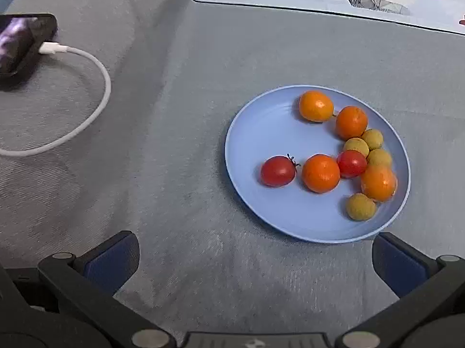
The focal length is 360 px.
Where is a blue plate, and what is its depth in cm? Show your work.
Position in the image: (269, 127)
Edge pixels: (228, 129), (406, 199)
Size in pixels = √((406 − 228)² + (199 − 129)²) = 191 px
Physical size ≈ 19.5 cm
Depth = focal length × physical size / size in pixels = 360 × 19.5 / 191 = 36.8 cm
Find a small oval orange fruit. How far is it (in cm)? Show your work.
Position in the image: (350, 121)
Edge pixels: (335, 122), (367, 122)
Size in pixels = 367 − 335 = 32 px
Physical size ≈ 3.6 cm
Depth = focal length × physical size / size in pixels = 360 × 3.6 / 32 = 40.5 cm
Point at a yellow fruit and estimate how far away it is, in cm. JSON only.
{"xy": [360, 208], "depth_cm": 33.0}
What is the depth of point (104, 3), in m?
0.304
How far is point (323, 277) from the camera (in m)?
0.304
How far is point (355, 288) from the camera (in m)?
0.300
